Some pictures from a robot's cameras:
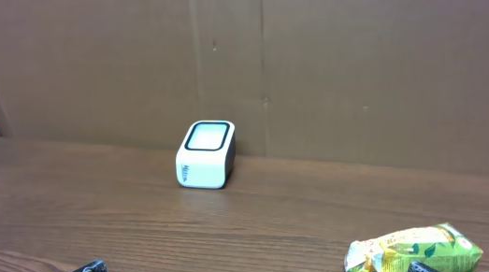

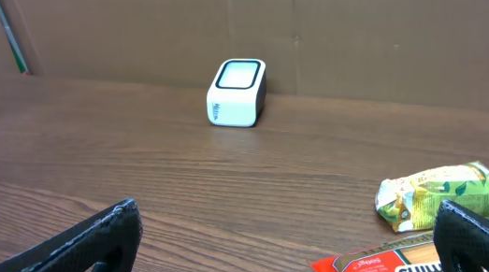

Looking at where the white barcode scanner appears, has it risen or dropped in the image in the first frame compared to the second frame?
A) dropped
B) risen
A
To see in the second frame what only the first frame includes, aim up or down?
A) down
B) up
B
